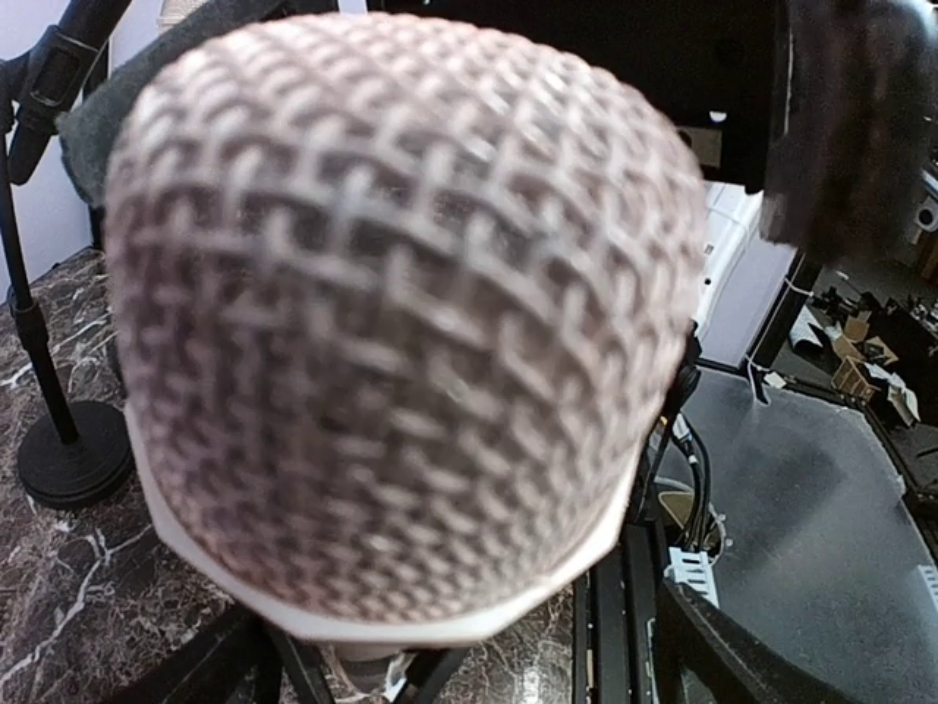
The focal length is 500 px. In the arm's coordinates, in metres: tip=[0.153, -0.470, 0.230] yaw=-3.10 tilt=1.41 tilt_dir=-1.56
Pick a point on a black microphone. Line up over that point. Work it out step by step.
Black microphone: at (66, 52)
Going straight down, the gripper lands: below the picture
Gap right in the picture ~ -0.228 m
Gap up in the picture ~ 0.182 m
Picture right, in the arm's axes = (cos(yaw), sin(yaw)) = (cos(-3.10), sin(-3.10)) = (-0.999, -0.042)
Picture up, in the arm's axes = (-sin(yaw), cos(yaw)) = (0.042, -0.999)
Move = gap right * picture right + gap up * picture up = -0.228 * (-0.999, -0.042) + 0.182 * (0.042, -0.999) = (0.235, -0.172) m
Target = tip + move = (0.153, -0.470) + (0.235, -0.172) = (0.388, -0.642) m
Length of the move = sqrt(0.235**2 + (-0.172)**2) = 0.291 m
Lined up before moving (within 0.02 m)? 0.291 >= 0.02, so no
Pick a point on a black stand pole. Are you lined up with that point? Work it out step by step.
Black stand pole: at (74, 461)
Going straight down, the gripper lands: below the picture
Gap right in the picture ~ -0.270 m
Gap up in the picture ~ 0.160 m
Picture right, in the arm's axes = (cos(yaw), sin(yaw)) = (cos(-3.10), sin(-3.10)) = (-0.999, -0.042)
Picture up, in the arm's axes = (-sin(yaw), cos(yaw)) = (0.042, -0.999)
Move = gap right * picture right + gap up * picture up = -0.270 * (-0.999, -0.042) + 0.160 * (0.042, -0.999) = (0.276, -0.149) m
Target = tip + move = (0.153, -0.470) + (0.276, -0.149) = (0.429, -0.619) m
Length of the move = sqrt(0.276**2 + (-0.149)**2) = 0.314 m
Lined up (within 0.02 m)? 0.314 >= 0.02, so no
